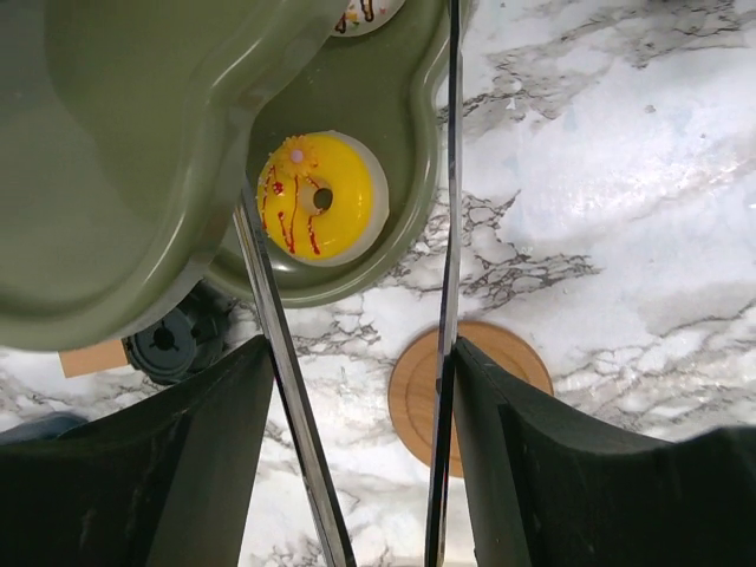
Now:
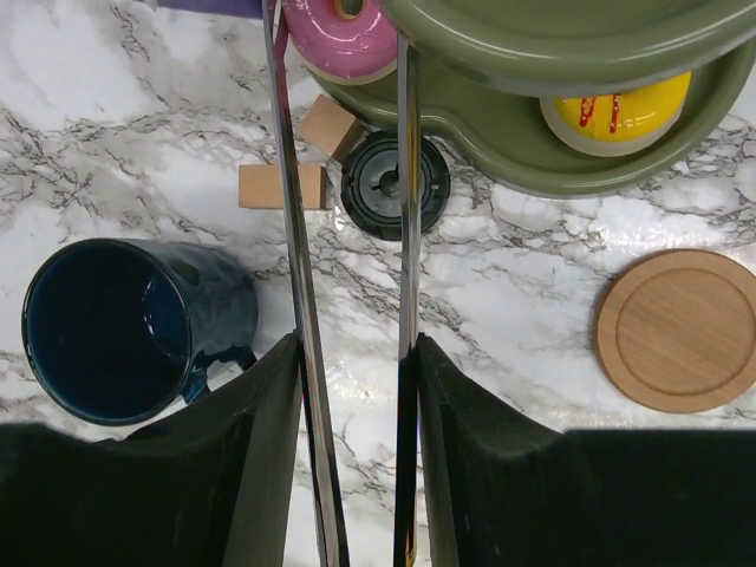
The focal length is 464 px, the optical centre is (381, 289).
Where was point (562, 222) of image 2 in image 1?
[336, 323]
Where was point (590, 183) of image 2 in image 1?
[333, 292]
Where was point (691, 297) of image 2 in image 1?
hidden
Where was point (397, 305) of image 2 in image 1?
hidden
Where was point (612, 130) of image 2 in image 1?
[316, 252]
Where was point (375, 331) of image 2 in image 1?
hidden
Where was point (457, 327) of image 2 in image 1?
[279, 438]
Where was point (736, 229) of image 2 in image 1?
[489, 293]
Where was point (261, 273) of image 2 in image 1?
hidden
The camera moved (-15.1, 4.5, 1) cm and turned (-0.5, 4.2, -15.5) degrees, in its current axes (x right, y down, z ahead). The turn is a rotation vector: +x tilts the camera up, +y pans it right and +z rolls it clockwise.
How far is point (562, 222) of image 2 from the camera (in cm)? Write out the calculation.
In image 1: (336, 323)
Lens distortion: small
Corrected for the turn = (336, 323) rotated by (0.5, -4.2, 15.5) degrees = (295, 301)
Parallax in x = 295 − 562 = -267 px
Pixels from centre = 295 − 381 = -86 px
Depth = (focal length × move right − pixels from centre × move ahead) / parallax = (464 × (-15.1) − (-86) × 1) / (-267) = (-7006.4 − (-86)) / (-267) = -6920.4 / (-267) = 25.9 cm
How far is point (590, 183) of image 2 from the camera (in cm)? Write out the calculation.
In image 1: (333, 292)
Lens distortion: small
Corrected for the turn = (333, 292) rotated by (0.5, -4.2, 15.5) degrees = (300, 270)
Parallax in x = 300 − 590 = -290 px
Pixels from centre = 300 − 381 = -81 px
Depth = (focal length × move right − pixels from centre × move ahead) / parallax = (464 × (-15.1) − (-81) × 1) / (-290) = (-7006.4 − (-81)) / (-290) = -6925.4 / (-290) = 23.9 cm
